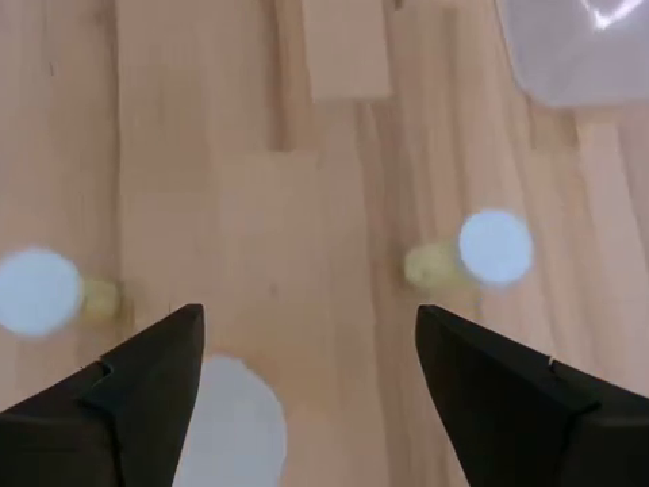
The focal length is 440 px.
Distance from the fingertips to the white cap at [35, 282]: 8.7 cm.
